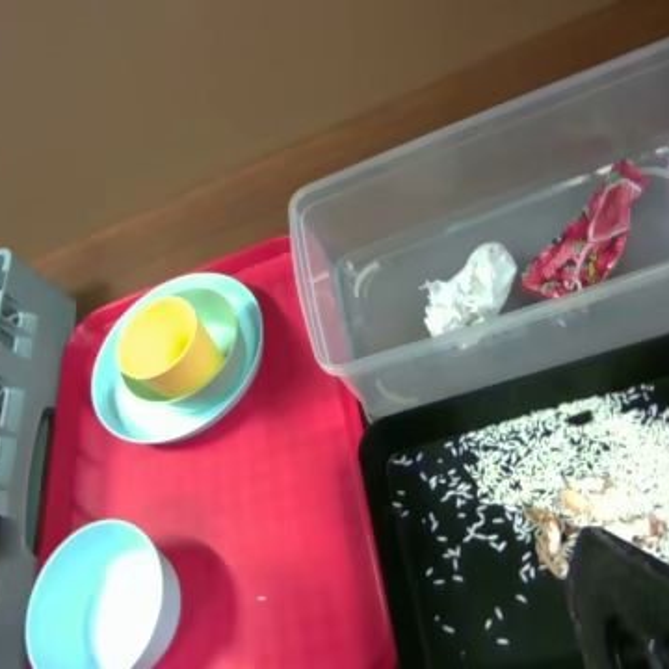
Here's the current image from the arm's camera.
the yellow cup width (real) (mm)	74
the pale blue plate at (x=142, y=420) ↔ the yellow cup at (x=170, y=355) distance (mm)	112
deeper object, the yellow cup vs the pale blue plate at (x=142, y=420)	pale blue plate
